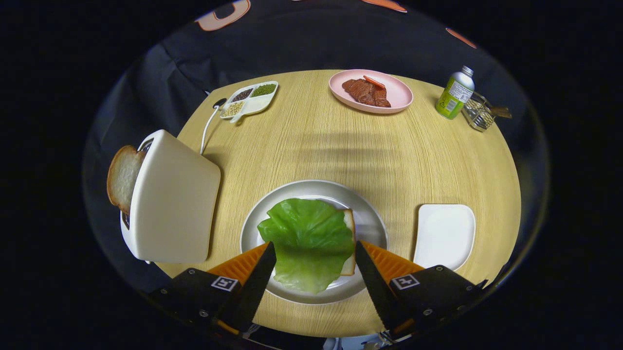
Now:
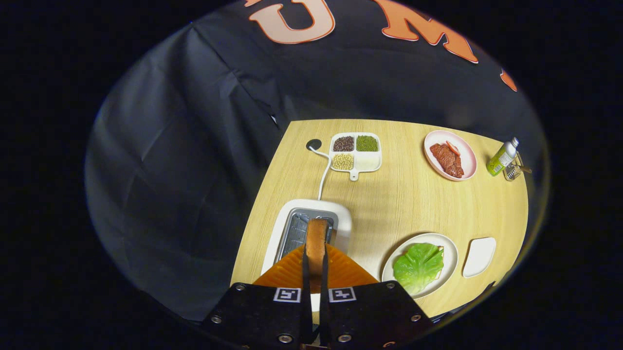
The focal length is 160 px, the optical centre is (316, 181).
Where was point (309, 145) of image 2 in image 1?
[217, 104]
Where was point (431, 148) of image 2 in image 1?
[343, 84]
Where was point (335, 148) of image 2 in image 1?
[232, 101]
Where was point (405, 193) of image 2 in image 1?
[293, 129]
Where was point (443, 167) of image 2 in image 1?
[355, 98]
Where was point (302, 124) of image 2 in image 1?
[220, 90]
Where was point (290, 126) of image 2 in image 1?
[211, 94]
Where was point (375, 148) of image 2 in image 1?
[270, 92]
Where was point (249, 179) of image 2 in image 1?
hidden
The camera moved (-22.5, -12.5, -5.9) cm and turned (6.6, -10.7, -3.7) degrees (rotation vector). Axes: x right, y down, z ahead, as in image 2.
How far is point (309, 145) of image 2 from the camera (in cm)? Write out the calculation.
Match in image 1: (217, 104)
Lens distortion: too large to triangulate
Estimated depth ≈ 56.6 cm
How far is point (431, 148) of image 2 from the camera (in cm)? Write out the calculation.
Match in image 1: (343, 84)
Lens distortion: too large to triangulate
Estimated depth ≈ 41.7 cm
